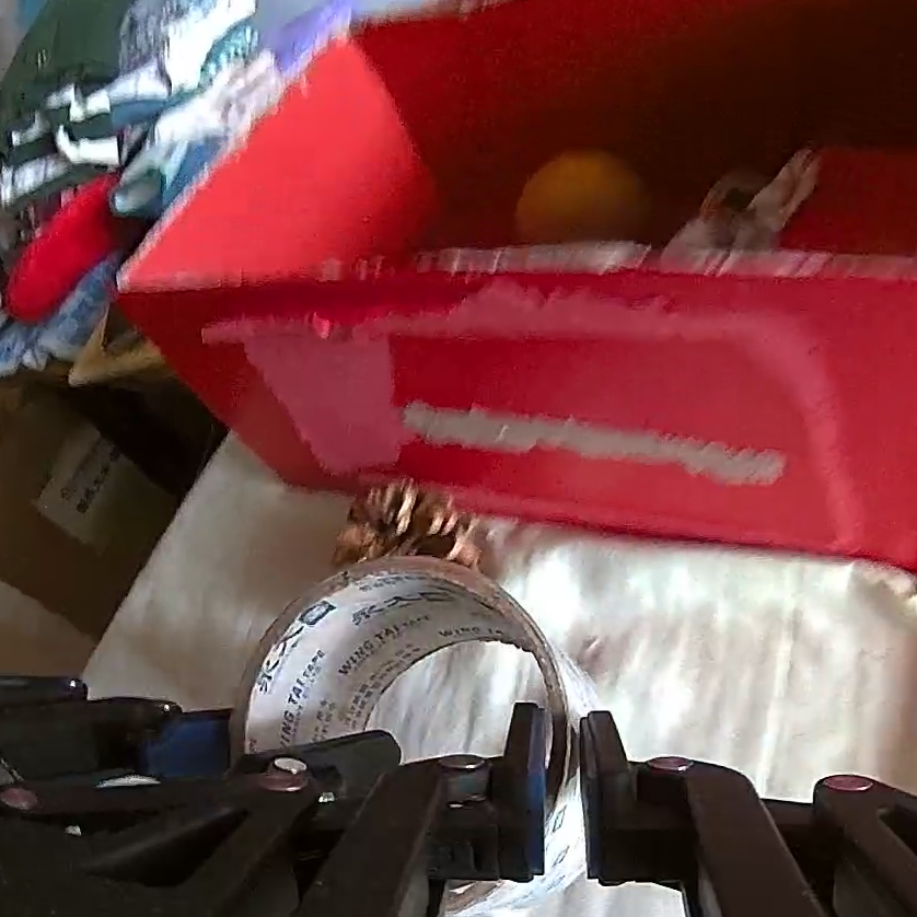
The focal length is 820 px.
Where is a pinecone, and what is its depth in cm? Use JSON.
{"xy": [396, 520], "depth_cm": 27.9}
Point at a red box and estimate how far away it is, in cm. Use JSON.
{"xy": [851, 392], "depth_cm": 18.0}
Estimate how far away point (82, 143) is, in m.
0.59
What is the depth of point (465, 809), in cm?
9.5
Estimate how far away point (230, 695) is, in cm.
30.7
